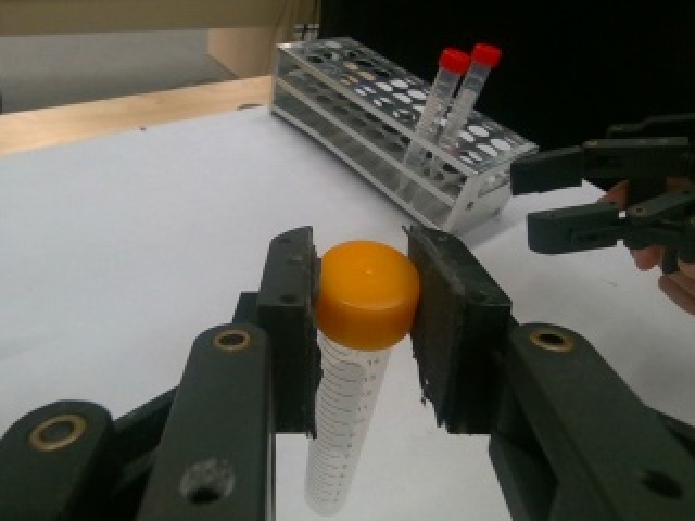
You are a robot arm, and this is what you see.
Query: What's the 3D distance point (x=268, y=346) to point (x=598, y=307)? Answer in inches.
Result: 15.1 inches.
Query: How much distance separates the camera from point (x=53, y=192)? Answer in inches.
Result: 13.2 inches.
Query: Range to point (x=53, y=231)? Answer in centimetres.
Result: 30.8 centimetres.
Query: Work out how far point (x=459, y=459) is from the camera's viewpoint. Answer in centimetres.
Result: 26.4 centimetres.
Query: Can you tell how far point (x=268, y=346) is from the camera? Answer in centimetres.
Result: 7.2 centimetres.
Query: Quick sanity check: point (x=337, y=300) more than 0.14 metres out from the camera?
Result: No.
